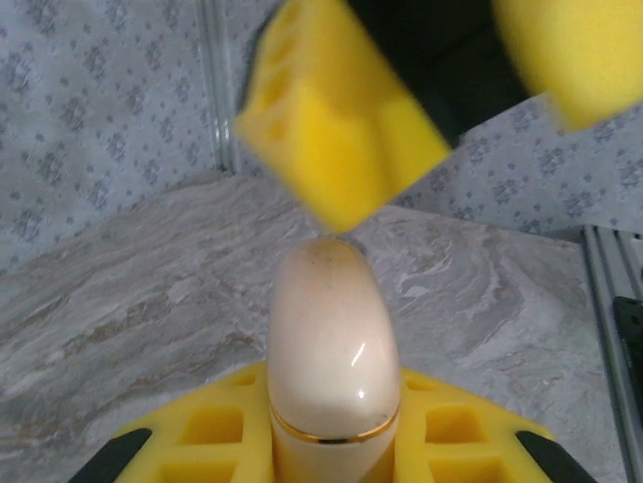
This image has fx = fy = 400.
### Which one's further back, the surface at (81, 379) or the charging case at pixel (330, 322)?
The surface at (81, 379), by depth.

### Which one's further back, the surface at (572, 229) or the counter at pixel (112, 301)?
The surface at (572, 229), by depth.

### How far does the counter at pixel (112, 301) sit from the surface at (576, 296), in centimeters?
approx 57.4 cm

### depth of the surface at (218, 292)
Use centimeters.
Estimated at 48.8 cm.

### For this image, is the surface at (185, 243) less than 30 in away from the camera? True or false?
true

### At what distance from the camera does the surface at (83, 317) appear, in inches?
That's 17.5 in.

